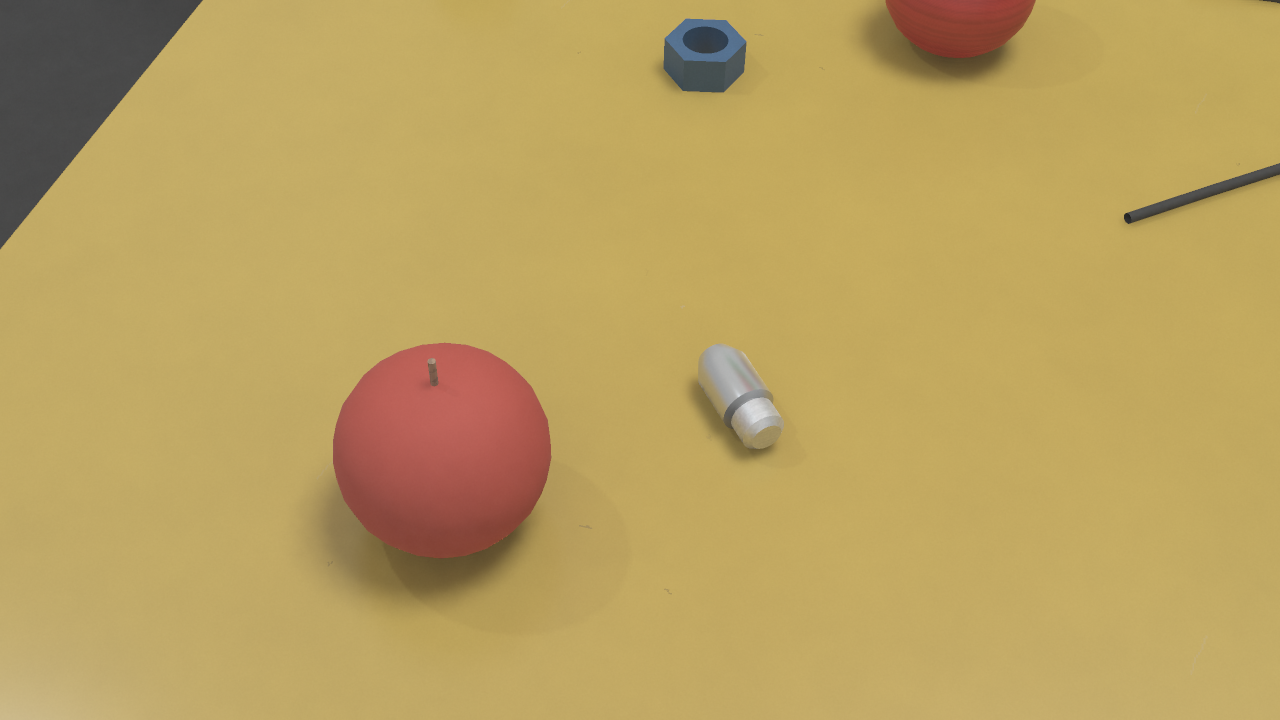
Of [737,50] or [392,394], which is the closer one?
[392,394]

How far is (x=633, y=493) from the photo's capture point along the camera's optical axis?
51.4cm

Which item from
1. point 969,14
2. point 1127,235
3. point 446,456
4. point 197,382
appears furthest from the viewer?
point 969,14

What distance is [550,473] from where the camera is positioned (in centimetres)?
51.9

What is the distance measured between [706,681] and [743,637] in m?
0.020

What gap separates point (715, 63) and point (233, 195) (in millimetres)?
216

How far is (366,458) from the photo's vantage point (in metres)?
0.454

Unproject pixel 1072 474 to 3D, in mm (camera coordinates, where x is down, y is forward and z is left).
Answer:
(40, 523, -153)

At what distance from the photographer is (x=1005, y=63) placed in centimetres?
68.7

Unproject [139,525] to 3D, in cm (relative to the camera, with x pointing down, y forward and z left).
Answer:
(5.6, 50.1, 16.9)

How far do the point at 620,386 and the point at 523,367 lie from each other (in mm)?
37

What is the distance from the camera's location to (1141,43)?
69.9cm

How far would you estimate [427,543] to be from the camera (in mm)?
463

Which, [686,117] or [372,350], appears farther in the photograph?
[686,117]

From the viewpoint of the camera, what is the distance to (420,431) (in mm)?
451

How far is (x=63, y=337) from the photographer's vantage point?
55.9cm

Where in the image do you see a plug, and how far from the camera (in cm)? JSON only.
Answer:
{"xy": [739, 395], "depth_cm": 52.0}

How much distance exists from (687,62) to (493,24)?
0.104 m
